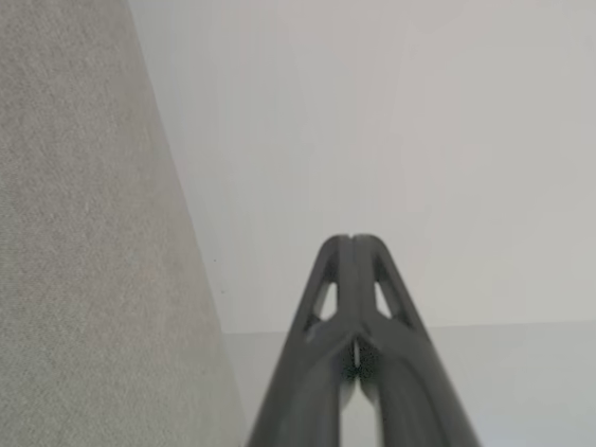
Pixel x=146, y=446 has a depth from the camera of 14.7 inches.
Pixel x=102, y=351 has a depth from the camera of 12.2 inches.
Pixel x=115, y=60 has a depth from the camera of 13.4 inches.
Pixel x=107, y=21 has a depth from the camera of 13.0 inches.
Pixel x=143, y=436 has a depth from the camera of 14.5 inches.
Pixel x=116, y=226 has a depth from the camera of 13.0 inches.
